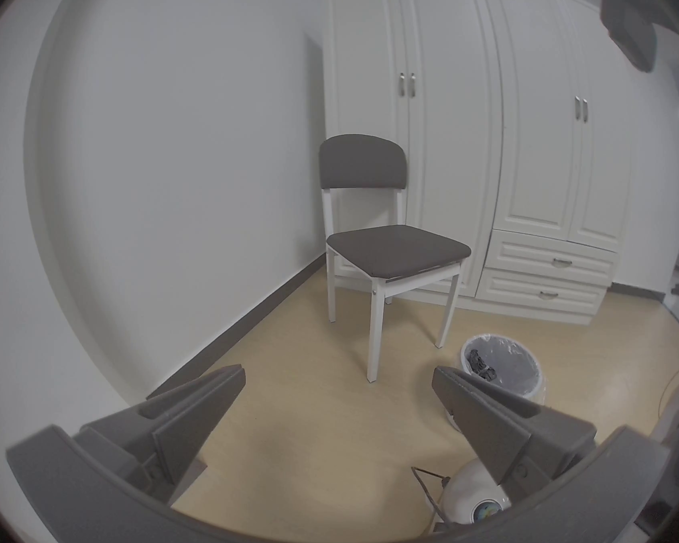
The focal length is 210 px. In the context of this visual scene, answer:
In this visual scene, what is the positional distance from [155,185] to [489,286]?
1395 mm

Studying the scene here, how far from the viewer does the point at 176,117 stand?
1.444 feet

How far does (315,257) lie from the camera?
4.713 ft

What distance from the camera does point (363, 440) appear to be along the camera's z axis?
489 mm

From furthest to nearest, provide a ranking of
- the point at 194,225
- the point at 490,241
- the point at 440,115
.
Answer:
the point at 490,241
the point at 440,115
the point at 194,225

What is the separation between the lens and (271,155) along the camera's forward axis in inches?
34.69

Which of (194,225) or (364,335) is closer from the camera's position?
(194,225)

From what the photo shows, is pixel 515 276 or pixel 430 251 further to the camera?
pixel 515 276

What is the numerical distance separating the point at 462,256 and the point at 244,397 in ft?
2.763

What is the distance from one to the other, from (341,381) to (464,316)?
71.1 centimetres

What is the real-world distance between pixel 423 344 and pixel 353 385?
0.356m

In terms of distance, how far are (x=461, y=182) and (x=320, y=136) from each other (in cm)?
95.8

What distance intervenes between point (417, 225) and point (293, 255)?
2.284ft

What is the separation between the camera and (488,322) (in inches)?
35.39

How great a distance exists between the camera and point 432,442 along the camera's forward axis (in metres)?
0.459

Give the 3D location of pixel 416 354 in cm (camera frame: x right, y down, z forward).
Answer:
(30.7, 33.2, 77.3)

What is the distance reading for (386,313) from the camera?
1.023 metres

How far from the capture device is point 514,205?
709 mm

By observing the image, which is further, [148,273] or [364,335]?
[364,335]

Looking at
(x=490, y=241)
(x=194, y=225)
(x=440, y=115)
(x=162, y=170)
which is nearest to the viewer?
(x=162, y=170)

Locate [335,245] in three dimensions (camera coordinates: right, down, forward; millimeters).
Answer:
(-12, -84, 675)

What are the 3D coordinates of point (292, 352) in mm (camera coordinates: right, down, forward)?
(-190, 330, 808)

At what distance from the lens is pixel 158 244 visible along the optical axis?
0.497 metres
